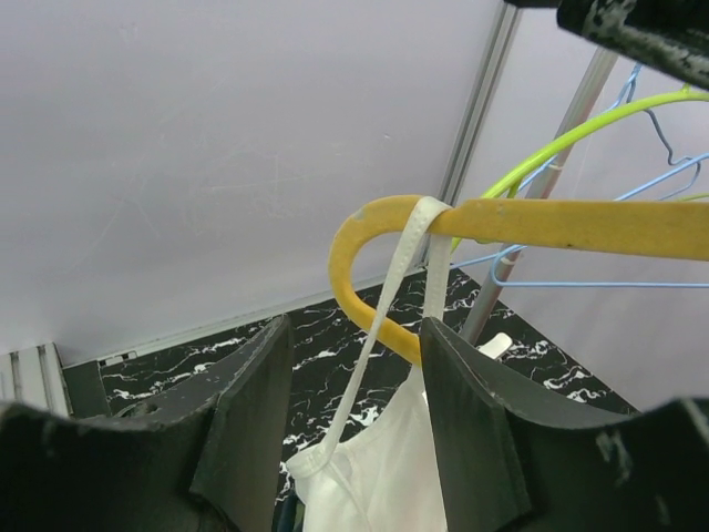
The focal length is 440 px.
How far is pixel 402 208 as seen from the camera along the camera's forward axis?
0.143 meters

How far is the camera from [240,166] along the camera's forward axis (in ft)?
2.016

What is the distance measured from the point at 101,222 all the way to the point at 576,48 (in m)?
0.723

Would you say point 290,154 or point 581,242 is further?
point 290,154

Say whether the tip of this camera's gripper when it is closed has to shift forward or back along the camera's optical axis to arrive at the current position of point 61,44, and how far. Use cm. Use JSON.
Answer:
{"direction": "forward", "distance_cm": 27.9}

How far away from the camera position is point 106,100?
477 millimetres

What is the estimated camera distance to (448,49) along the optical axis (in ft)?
2.305

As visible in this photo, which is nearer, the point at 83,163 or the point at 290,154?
the point at 83,163

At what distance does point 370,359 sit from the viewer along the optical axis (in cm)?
69.1

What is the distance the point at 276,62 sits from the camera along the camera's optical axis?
56.0cm

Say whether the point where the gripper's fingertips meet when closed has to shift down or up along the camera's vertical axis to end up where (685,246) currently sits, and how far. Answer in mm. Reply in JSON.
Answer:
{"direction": "up", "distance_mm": 24}

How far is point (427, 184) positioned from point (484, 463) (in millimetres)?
824

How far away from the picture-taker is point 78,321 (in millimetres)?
606

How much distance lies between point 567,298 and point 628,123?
0.987 feet

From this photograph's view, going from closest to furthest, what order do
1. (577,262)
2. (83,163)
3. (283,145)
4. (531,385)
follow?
(531,385)
(83,163)
(283,145)
(577,262)

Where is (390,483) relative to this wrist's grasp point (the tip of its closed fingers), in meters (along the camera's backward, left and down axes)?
(-0.063, -0.017, 0.085)

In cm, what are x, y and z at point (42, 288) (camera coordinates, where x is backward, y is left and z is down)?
(-55.3, 40.8, 2.3)

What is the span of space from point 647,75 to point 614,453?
2.332 feet

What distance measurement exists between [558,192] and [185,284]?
24.83 inches

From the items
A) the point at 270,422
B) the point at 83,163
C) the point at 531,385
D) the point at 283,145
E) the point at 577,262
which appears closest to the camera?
the point at 531,385

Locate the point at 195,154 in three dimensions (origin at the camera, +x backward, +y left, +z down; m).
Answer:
(-0.569, 0.215, -0.153)

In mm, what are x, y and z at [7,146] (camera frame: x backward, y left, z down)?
(-450, 369, -130)

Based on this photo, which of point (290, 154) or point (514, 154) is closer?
point (290, 154)

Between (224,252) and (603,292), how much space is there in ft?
2.031

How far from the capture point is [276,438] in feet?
0.396

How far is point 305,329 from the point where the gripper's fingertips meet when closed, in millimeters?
581

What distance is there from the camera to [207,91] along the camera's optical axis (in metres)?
0.532
